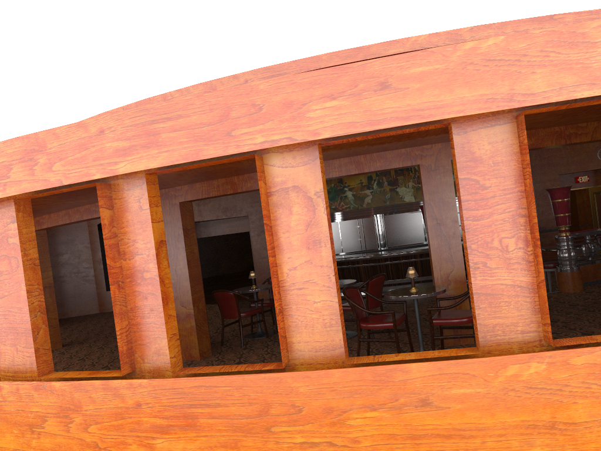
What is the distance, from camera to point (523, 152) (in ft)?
10.6

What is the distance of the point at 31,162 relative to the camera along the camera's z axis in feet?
13.0

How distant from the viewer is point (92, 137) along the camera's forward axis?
147 inches

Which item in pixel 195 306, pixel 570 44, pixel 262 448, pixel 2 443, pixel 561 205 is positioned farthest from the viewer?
pixel 561 205

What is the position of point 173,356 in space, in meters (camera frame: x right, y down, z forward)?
(-0.91, 0.89, 3.75)

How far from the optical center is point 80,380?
3917 millimetres

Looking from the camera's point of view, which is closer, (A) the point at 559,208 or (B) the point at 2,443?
(B) the point at 2,443

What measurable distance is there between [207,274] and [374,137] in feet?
80.6

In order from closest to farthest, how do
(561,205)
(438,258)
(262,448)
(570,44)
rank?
(570,44) → (262,448) → (438,258) → (561,205)

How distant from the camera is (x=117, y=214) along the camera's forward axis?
156 inches

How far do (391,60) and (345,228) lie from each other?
1233 centimetres

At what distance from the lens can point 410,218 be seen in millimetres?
15464

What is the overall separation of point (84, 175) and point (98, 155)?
7.3 inches

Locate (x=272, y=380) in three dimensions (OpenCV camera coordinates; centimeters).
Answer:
(-18, 97, 343)

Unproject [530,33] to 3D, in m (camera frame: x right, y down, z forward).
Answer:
(1.36, -1.17, 3.07)

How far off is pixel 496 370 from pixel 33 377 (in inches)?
145

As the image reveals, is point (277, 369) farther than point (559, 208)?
No

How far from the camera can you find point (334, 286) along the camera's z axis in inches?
139

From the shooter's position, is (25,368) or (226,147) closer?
(226,147)

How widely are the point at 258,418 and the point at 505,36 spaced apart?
9.38 feet

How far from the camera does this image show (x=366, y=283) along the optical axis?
6.44m

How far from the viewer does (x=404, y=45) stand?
5859mm

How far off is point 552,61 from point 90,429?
159 inches
